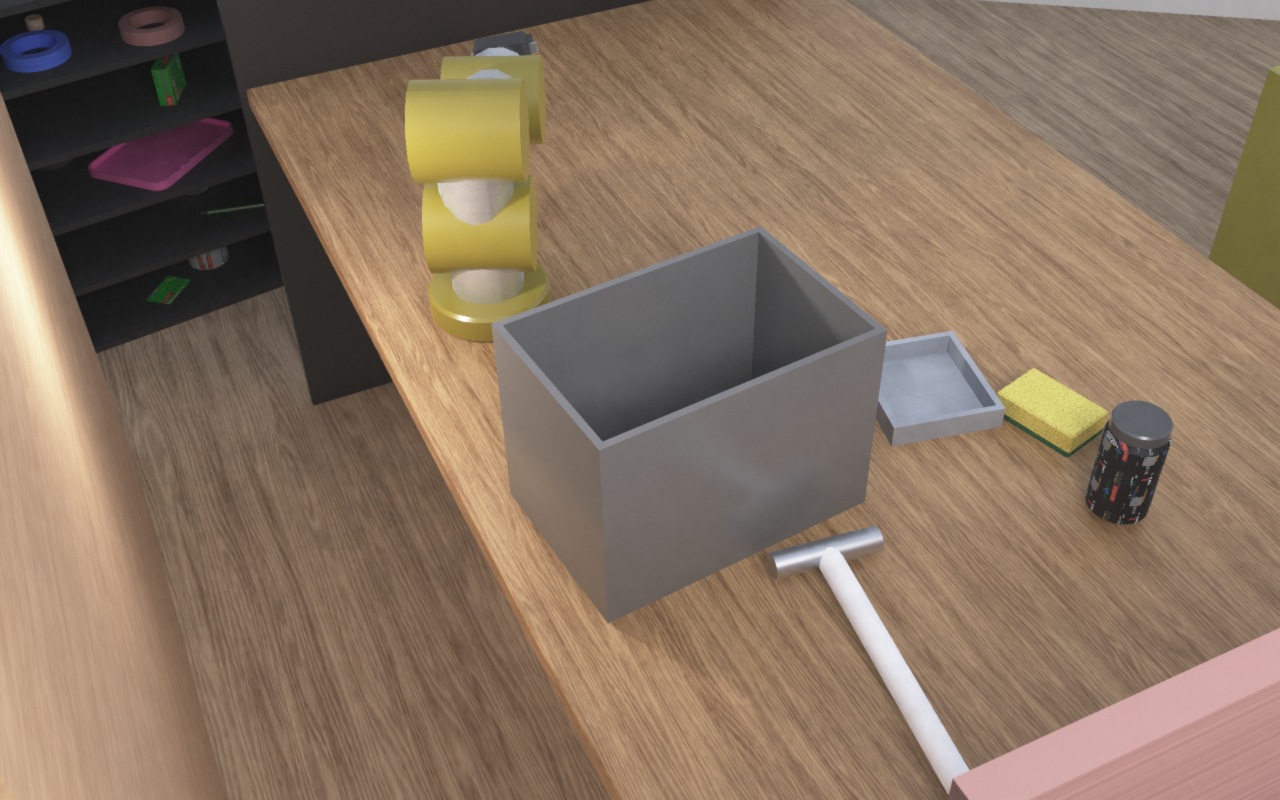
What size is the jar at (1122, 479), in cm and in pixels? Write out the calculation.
Actual size ≈ 12.6 cm
Edge pixels: (1109, 521), (1148, 402)
Size in pixels = √((1148 − 1109)² + (521 − 402)²) = 125 px
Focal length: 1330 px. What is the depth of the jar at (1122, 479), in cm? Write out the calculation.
Distance = focal length × actual size ÷ size in pixels = 1330 × 12.6 ÷ 125 = 134.1 cm
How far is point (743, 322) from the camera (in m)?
1.391
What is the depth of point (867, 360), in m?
1.213
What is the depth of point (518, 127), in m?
1.378
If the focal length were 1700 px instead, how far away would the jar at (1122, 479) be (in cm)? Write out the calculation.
Distance = focal length × actual size ÷ size in pixels = 1700 × 12.6 ÷ 125 = 171.4 cm
